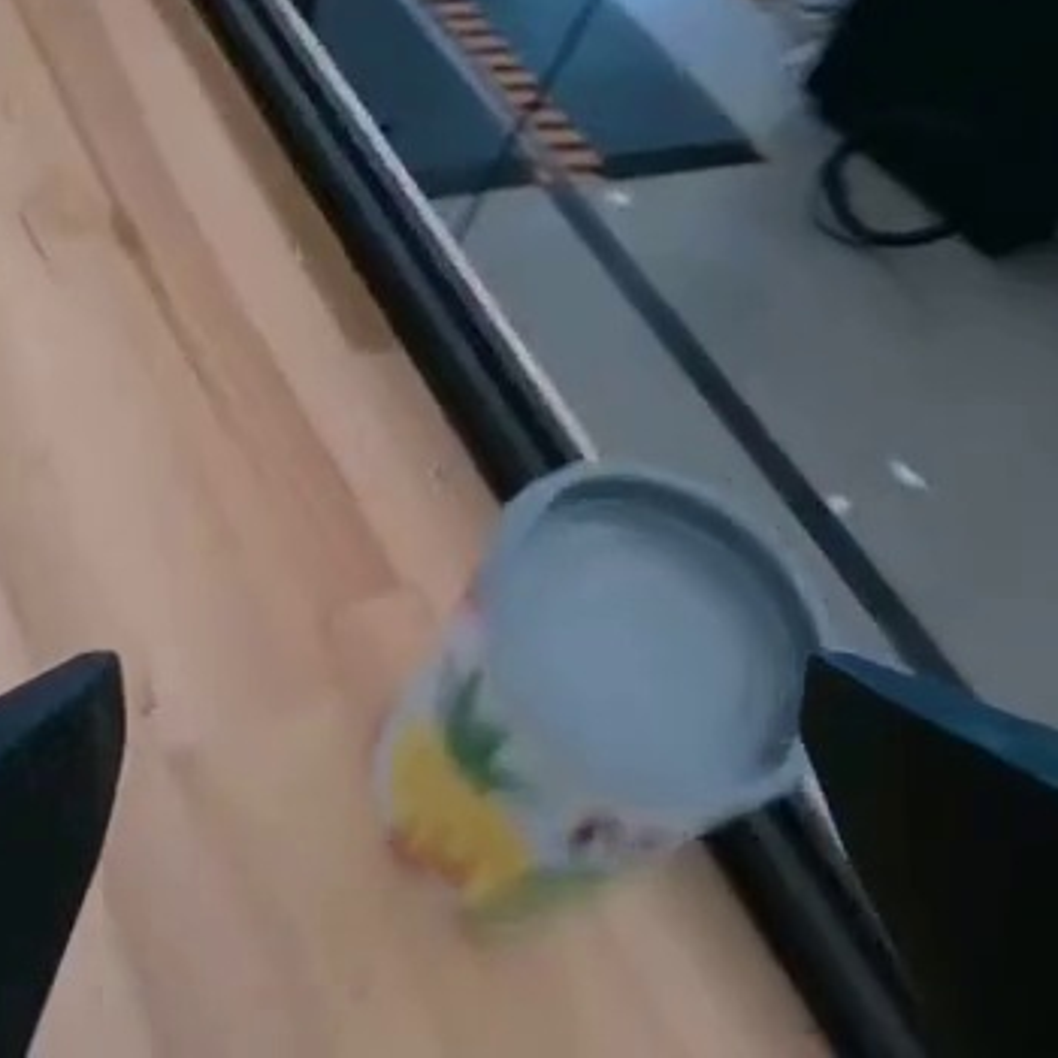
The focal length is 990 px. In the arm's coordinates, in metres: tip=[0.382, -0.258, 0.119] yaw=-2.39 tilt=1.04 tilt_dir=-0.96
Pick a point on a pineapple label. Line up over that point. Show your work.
Pineapple label: pixel (609, 696)
Spot straight below the gripper: (300, 969)
Offset right in the image ≈ 0.039 m
Offset up in the image ≈ 0.028 m
Image right, in the arm's axes = (cos(yaw), sin(yaw)) = (cos(-2.39), sin(-2.39)) = (-0.731, -0.683)
Image up, in the arm's axes = (-sin(yaw), cos(yaw)) = (0.683, -0.731)
Move = offset right * image right + offset up * image up = 0.039 * (-0.731, -0.683) + 0.028 * (0.683, -0.731) = (-0.009, -0.047) m
Goal = tip + move = (0.382, -0.258) + (-0.009, -0.047) = (0.373, -0.305) m
Distance to move = sqrt((-0.009)^2 + (-0.047)^2) = 0.048 m
Lined up already (within 0.02 m)? 0.048 >= 0.02, so no
